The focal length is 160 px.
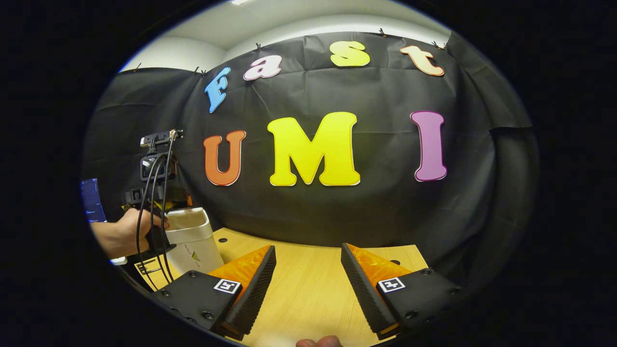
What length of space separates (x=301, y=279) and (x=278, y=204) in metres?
0.378

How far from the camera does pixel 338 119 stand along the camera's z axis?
1.830 ft

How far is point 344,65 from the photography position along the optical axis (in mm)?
543

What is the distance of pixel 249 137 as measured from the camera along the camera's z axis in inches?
26.15

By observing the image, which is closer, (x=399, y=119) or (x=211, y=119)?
(x=399, y=119)

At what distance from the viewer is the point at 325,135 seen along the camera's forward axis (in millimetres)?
576

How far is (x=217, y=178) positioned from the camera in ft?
2.440

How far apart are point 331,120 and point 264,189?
17.31 inches

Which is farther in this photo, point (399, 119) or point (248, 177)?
point (248, 177)

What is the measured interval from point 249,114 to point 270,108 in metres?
0.118

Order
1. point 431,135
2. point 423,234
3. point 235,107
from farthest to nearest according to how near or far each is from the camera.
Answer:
1. point 235,107
2. point 423,234
3. point 431,135

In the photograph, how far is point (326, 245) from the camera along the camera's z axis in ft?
2.269

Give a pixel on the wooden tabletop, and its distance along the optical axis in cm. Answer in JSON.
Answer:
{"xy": [308, 289], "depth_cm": 41.1}

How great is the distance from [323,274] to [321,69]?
103.3 centimetres

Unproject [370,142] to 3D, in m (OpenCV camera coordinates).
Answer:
(0.227, -0.150, 0.536)

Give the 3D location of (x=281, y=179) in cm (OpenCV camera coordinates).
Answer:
(-12.2, 0.5, 64.3)

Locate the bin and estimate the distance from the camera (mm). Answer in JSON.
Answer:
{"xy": [195, 240], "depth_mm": 319}

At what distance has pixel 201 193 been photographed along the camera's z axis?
800mm

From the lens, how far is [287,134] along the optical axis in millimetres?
617
